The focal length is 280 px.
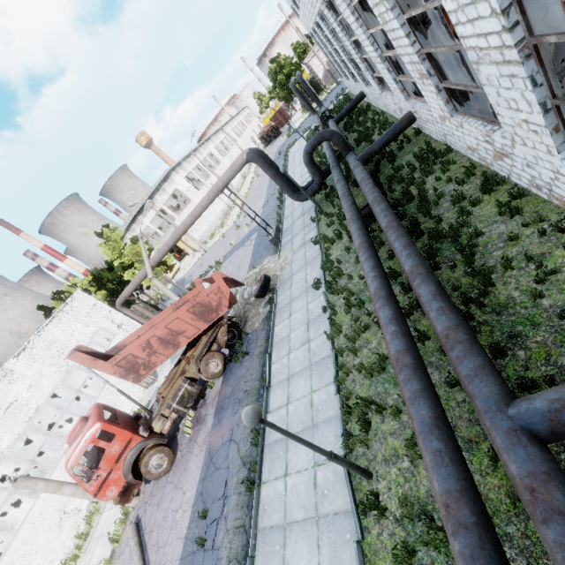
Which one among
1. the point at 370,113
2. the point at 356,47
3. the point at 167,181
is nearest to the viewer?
the point at 356,47

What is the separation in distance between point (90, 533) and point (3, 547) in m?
8.50

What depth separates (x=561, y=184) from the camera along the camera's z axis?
5.75m

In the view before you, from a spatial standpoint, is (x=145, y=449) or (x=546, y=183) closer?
(x=546, y=183)

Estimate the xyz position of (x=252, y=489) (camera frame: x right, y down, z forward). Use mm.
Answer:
(-835, 5845, 7977)

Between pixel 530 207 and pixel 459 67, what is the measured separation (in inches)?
192

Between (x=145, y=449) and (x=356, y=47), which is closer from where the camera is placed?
(x=145, y=449)

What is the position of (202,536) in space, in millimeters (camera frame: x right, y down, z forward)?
(-2322, 7377, 8211)

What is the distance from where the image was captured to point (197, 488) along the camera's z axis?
991cm

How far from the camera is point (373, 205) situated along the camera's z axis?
33.0 feet

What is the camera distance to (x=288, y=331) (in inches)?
459

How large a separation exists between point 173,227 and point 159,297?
1109 cm

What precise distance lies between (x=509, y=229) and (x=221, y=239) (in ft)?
105

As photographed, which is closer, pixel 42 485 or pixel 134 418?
pixel 42 485

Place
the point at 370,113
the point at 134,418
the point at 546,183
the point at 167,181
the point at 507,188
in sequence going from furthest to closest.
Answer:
the point at 167,181, the point at 370,113, the point at 134,418, the point at 507,188, the point at 546,183

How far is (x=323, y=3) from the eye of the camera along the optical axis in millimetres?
13727

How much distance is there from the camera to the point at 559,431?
355 cm

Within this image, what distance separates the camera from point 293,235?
17.9 meters

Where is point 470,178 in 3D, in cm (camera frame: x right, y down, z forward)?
(606, -335, 913)

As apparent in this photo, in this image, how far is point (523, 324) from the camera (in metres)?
5.56

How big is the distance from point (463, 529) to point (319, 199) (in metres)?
17.1

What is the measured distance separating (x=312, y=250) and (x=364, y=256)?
6.06 meters

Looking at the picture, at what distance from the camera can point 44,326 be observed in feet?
60.6
